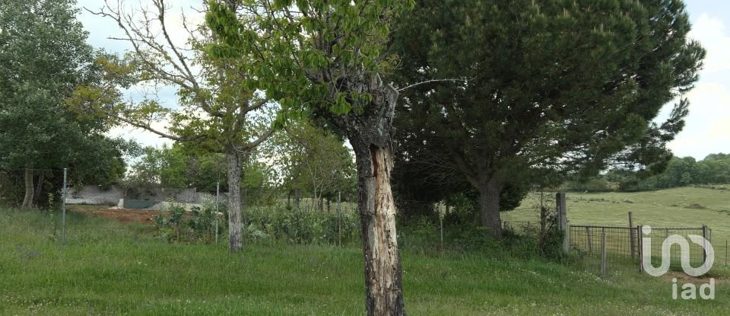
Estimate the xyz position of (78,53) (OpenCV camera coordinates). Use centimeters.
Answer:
(-1229, -447, 1928)

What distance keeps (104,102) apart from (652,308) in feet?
41.0

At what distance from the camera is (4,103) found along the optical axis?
1770cm

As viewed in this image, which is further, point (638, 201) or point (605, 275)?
point (638, 201)

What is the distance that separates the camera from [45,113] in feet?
56.8

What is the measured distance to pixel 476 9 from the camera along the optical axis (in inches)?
424

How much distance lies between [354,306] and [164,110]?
7148 millimetres

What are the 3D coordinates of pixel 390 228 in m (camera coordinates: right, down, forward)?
(0.29, 0.82, 5.20)

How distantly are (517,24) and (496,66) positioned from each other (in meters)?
1.13

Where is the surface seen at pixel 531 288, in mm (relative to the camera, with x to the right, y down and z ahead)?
(3446, 2712, 9312)

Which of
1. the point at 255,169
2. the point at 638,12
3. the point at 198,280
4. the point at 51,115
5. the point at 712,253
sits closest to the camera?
the point at 198,280

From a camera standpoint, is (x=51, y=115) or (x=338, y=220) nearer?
(x=338, y=220)

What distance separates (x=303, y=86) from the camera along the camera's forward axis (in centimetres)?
528

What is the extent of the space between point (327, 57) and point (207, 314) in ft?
11.6

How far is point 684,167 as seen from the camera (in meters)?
49.4

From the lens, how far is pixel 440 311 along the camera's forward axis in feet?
21.6

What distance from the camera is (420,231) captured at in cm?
1483

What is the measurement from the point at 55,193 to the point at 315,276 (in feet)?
64.8

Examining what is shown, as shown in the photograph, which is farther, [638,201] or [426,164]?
[638,201]

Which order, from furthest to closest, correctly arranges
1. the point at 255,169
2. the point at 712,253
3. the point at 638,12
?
the point at 255,169
the point at 712,253
the point at 638,12

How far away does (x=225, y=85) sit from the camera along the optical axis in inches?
421

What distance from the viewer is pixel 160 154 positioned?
5244cm

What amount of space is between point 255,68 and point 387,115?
66.0 inches
